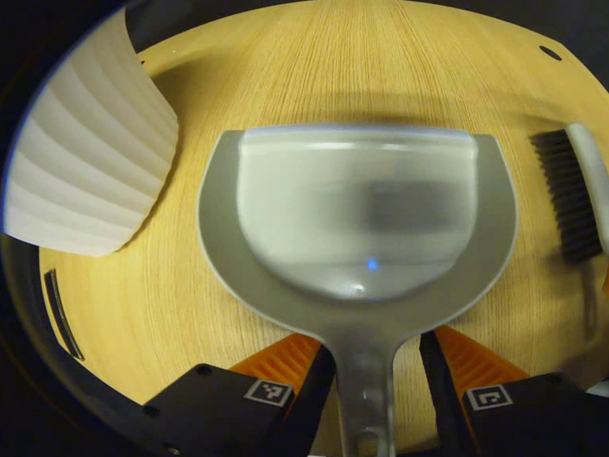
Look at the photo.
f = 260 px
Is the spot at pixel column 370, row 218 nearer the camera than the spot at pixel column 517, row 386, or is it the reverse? The spot at pixel column 517, row 386.
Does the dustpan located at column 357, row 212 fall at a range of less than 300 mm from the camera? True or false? True.
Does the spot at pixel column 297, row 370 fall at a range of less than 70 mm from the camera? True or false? False.
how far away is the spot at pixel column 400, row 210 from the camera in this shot 151 mm.
